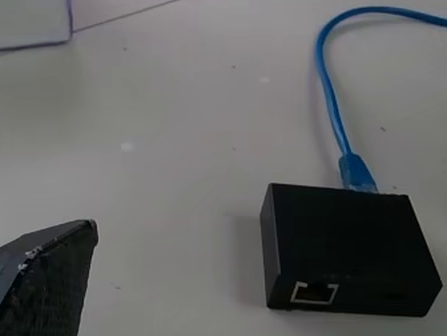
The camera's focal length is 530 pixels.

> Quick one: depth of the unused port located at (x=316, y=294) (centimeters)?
16.0
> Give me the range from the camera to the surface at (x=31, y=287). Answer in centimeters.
7.0
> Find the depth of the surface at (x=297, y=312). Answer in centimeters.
16.3
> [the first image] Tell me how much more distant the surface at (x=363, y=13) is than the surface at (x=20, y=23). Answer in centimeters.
9.8
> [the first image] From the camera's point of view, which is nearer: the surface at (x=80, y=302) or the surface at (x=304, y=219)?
surface at (x=80, y=302)
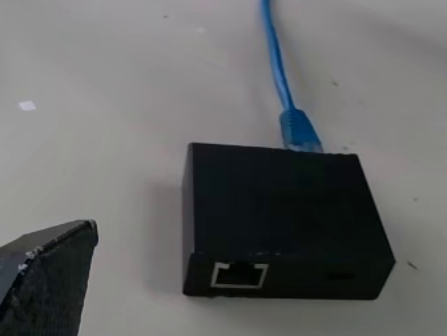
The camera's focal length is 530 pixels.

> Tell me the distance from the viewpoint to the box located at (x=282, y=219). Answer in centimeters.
14.3
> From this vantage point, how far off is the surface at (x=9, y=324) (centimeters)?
6.5
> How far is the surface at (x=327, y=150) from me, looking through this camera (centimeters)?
19.1
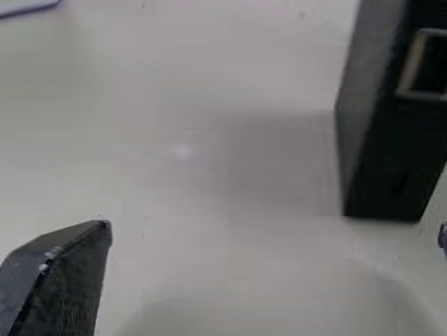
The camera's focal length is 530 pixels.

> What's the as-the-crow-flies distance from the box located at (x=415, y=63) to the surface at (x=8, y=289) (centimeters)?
8.3
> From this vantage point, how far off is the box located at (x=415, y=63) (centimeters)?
10.4
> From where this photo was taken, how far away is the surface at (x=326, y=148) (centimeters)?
14.8
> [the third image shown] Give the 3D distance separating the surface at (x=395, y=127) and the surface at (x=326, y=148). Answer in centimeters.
3.7
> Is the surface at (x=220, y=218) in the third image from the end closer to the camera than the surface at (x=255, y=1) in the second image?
yes
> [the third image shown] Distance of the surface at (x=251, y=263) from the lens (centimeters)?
12.0
